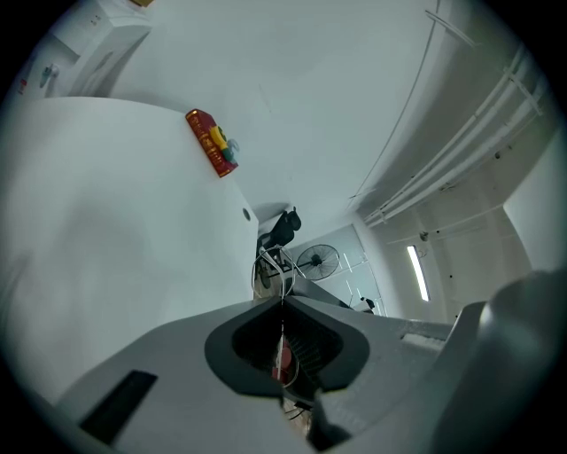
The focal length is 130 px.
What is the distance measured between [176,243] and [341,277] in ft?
12.066

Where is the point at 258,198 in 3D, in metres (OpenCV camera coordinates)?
(-0.252, -0.310, 1.354)

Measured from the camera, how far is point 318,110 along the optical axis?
0.633 m

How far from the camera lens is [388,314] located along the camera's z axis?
258.5 centimetres

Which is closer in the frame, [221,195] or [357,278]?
[221,195]

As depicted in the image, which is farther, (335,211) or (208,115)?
(335,211)

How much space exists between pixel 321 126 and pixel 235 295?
1.038 m

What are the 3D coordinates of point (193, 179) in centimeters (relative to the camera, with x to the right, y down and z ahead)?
(-24.9, -13.6, 32.3)

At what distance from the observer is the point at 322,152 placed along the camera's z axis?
1003 millimetres

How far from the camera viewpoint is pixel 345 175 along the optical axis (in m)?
1.478

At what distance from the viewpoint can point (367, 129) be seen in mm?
858

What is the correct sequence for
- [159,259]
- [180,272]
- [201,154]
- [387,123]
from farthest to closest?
[387,123]
[201,154]
[180,272]
[159,259]

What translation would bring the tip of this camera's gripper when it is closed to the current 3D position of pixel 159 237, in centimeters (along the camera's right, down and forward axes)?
(-21.8, -3.8, 6.9)

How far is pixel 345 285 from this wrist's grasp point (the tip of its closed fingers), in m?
3.704

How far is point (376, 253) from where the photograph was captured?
10.209ft

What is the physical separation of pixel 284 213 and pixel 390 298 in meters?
3.541

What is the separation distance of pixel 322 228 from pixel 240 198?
324.4 centimetres

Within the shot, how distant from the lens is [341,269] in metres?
3.256

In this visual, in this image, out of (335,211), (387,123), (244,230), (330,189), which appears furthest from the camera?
(335,211)

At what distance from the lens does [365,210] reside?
3.428 meters

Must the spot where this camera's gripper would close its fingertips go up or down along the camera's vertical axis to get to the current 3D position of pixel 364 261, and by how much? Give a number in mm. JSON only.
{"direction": "down", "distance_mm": 820}

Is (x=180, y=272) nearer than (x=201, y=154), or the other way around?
(x=180, y=272)

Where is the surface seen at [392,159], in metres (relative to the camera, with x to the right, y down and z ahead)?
(1.500, -0.945, 1.411)

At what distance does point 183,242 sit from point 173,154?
0.234 meters

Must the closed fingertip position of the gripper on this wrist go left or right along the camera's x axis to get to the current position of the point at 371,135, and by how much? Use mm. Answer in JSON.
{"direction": "right", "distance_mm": 790}

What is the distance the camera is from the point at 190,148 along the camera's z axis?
1.106 ft

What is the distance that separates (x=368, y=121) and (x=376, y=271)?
11.331 feet
